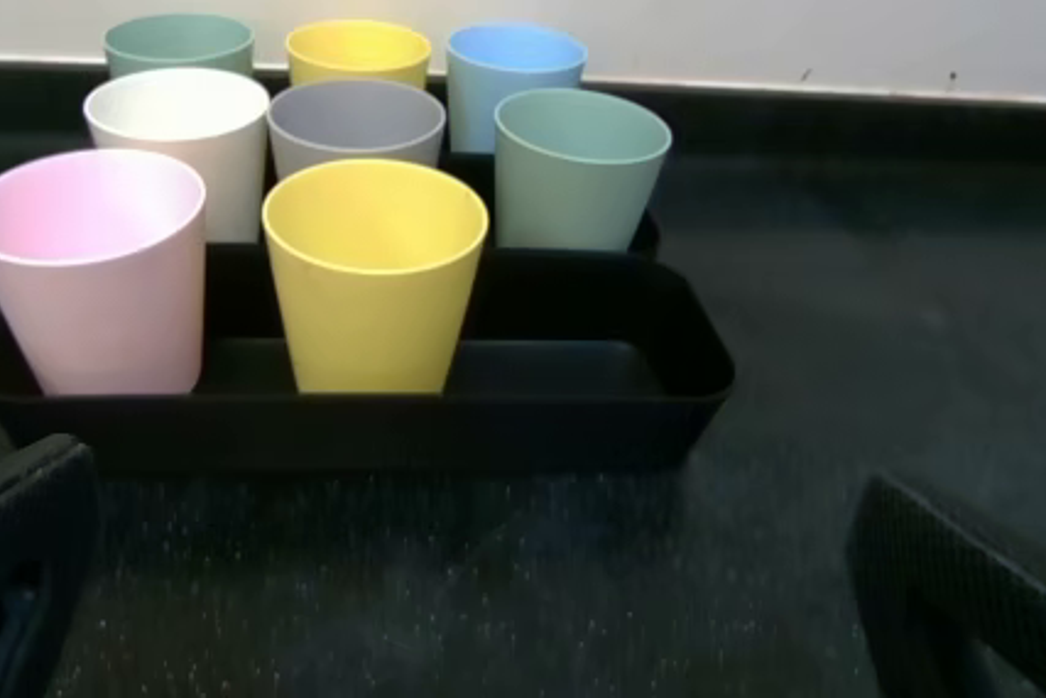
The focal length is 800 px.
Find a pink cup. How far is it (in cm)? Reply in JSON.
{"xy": [89, 270], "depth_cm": 22.9}
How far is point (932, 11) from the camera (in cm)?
48.7
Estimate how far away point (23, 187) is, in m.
0.26
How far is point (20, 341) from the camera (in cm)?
25.4
